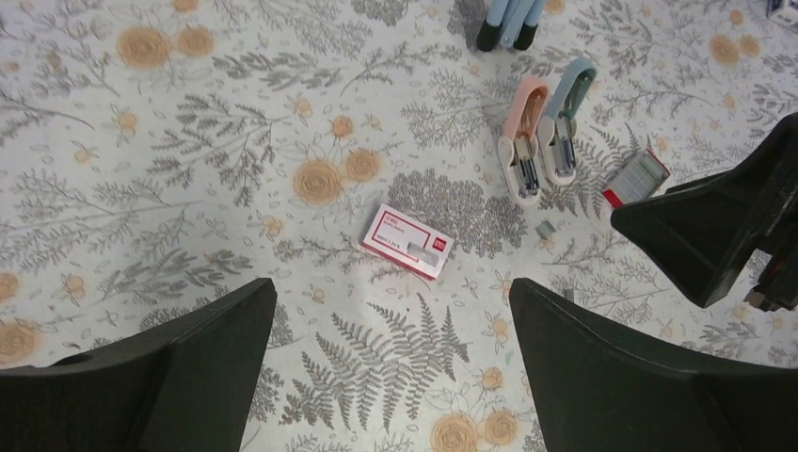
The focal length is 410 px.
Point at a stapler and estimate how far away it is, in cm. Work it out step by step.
Location: (558, 121)
Opposite edges: (550, 180), (575, 59)
Apparent size = sqrt((575 - 550)**2 + (180 - 59)**2) = 124 px
Real size ~ 10.6 cm
Distance from the camera = focal length * real size / apparent size = 410 * 10.6 / 124 = 35.0 cm
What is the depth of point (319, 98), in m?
0.356
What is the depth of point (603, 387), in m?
0.083
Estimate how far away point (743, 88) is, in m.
0.464
